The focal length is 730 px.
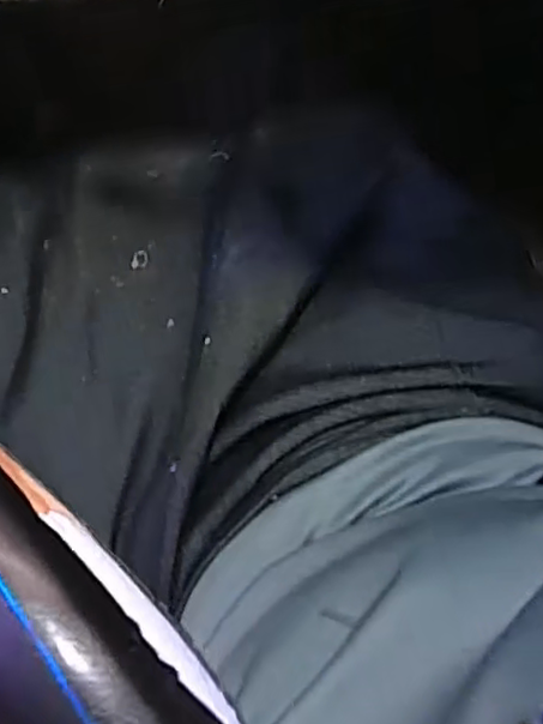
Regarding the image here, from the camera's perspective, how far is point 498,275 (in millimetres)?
505

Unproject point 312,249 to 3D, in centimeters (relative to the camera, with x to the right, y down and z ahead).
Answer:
(2.5, -7.8, 49.4)

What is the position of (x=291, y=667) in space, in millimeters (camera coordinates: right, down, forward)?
(3, 127, 358)

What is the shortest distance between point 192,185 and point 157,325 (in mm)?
117

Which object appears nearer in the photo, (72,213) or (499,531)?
(499,531)

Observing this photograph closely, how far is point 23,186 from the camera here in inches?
22.97

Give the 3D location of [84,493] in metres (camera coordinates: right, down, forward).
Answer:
(-0.128, 0.084, 0.500)

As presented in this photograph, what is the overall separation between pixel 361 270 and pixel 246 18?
0.206m

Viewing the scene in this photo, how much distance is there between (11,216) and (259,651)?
1.228 ft

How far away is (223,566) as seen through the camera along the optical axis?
443mm

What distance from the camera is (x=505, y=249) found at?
50.7 centimetres

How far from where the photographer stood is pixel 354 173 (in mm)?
505

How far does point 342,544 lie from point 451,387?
12.8 centimetres

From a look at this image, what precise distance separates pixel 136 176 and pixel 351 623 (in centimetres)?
34.5

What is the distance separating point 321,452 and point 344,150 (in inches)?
8.04

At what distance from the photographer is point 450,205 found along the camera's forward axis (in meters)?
0.505

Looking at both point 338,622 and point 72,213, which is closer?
point 338,622

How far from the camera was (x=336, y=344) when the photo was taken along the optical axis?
50.7 centimetres

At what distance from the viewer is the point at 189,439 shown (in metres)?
0.469

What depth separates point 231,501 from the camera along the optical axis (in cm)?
47.1
